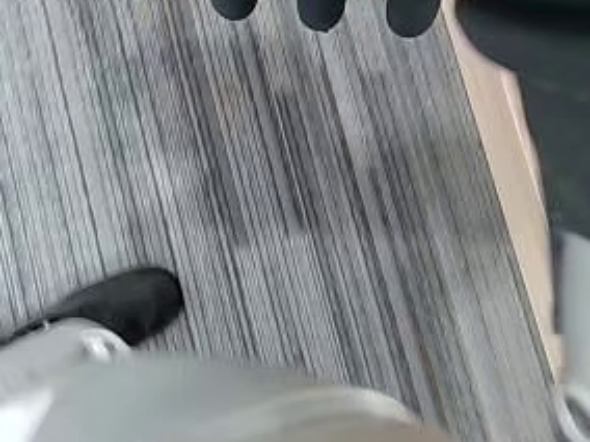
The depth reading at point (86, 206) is 56.6 cm.
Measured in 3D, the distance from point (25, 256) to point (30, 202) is 4.6 cm.
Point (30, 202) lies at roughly 55.6 cm from the camera.
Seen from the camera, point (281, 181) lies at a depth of 60.8 cm.
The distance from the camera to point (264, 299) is 59.8 cm.
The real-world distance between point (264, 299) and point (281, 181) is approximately 11.1 cm.
